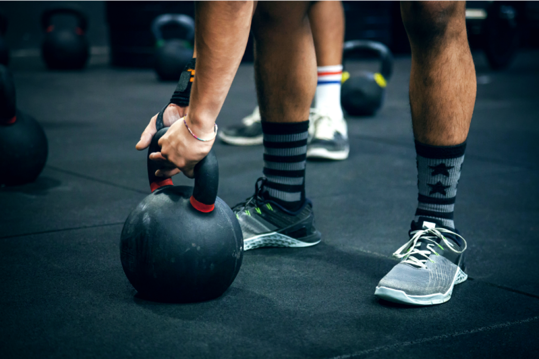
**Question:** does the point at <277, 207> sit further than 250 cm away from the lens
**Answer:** nope

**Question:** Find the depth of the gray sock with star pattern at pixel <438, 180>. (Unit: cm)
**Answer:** 154 cm

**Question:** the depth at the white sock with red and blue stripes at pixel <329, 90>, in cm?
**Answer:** 260 cm

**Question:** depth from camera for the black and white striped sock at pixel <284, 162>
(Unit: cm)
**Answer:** 170 cm

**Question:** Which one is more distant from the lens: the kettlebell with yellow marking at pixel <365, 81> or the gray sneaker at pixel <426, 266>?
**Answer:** the kettlebell with yellow marking

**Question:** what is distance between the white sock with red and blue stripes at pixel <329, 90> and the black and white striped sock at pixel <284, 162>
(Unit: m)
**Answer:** 0.94 m

